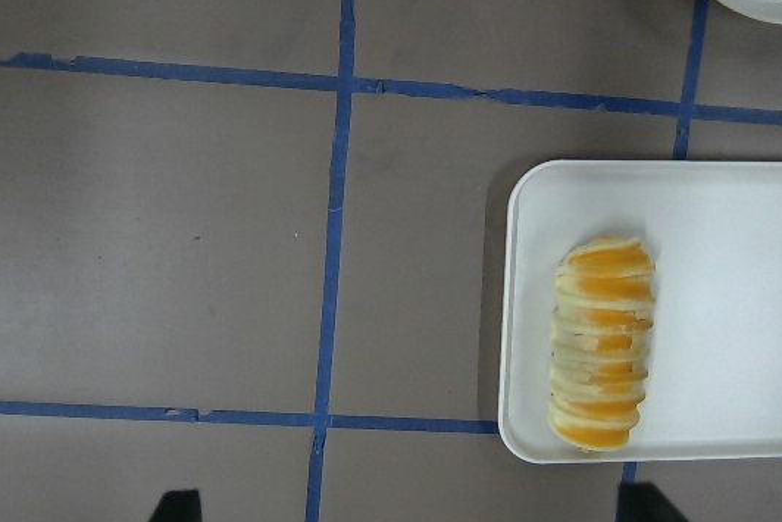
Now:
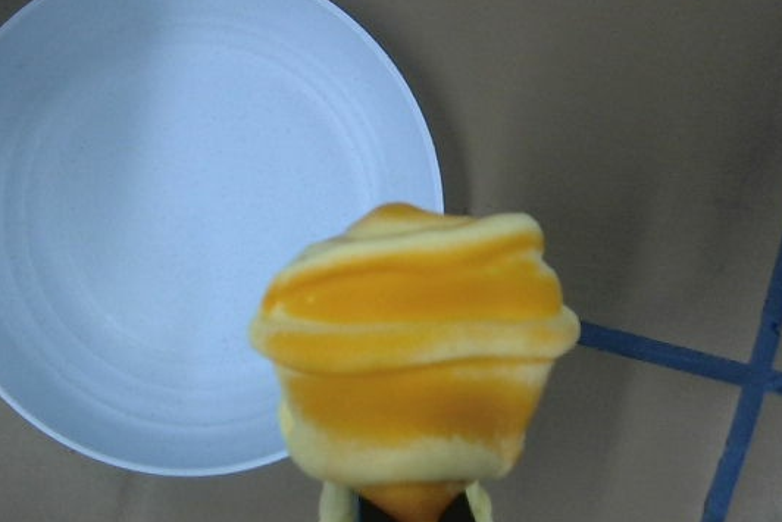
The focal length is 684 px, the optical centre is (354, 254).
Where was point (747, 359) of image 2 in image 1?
[336, 73]
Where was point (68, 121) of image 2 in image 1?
out of view
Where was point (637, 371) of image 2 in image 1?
[266, 93]
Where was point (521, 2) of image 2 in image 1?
out of view
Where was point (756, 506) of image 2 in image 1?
[362, 168]
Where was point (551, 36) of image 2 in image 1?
out of view
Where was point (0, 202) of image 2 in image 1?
out of view
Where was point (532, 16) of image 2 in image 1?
out of view
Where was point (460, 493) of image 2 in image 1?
on the gripper
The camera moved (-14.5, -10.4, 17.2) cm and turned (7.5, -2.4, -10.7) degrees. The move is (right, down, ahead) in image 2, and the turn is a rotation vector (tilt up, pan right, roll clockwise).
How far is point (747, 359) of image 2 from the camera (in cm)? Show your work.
Match in image 1: (336, 73)
Lens distortion: small
Corrected for the turn = (336, 73) rotated by (-7.5, 2.4, 10.7) degrees = (389, 168)
Disparity in x = 389 - 747 = -358 px
Pixels from centre = 389 - 354 = 35 px
Depth = (focal length * move right - pixels from centre * move ahead) / disparity = (684 * (-14.5) - 35 * 17.2) / (-358) = (-9918 - 602) / (-358) = -10520 / (-358) = 29.4 cm
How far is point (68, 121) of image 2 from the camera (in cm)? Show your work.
Match in image 1: out of view, so can't triangulate
Depth ~ 28.0 cm
